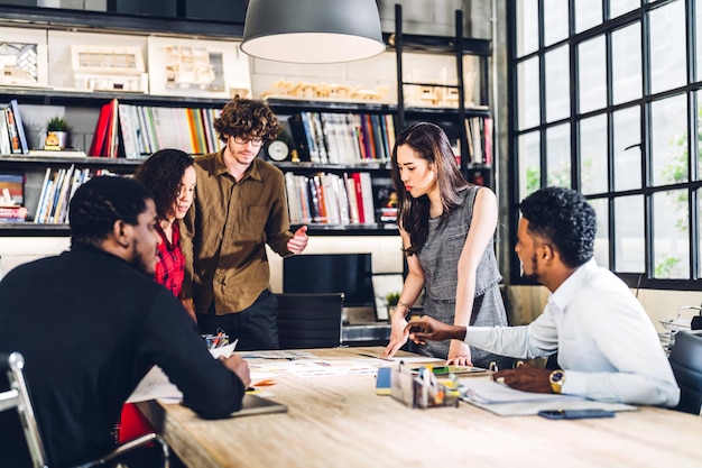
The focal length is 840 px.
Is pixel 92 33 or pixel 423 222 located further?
pixel 92 33

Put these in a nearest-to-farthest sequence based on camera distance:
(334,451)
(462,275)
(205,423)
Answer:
(334,451) < (205,423) < (462,275)

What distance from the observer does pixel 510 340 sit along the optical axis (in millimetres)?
2361

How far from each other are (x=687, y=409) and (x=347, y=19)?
5.49 ft

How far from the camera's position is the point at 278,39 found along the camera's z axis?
3076mm

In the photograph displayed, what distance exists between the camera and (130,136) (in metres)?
4.67

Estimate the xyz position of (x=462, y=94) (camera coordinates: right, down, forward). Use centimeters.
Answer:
(70, -87, 525)

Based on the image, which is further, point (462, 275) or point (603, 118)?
point (603, 118)

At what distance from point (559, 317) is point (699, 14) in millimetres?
2576

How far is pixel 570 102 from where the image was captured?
4895mm

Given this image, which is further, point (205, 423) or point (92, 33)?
point (92, 33)

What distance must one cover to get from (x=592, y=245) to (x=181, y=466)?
1.19 m

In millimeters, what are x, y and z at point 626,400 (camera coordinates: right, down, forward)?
(585, 352, 1785)

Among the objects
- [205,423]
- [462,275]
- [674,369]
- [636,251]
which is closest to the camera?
[205,423]

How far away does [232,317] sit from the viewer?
10.6 feet

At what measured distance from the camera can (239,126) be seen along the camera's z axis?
318 cm

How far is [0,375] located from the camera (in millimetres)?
1644

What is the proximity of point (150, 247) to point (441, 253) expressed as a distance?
1.24m

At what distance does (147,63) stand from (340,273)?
1662mm

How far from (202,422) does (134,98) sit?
130 inches

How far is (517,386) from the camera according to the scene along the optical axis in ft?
6.29

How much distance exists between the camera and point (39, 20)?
461 cm

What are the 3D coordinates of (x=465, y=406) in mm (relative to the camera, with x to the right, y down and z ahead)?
(250, 376, 1829)
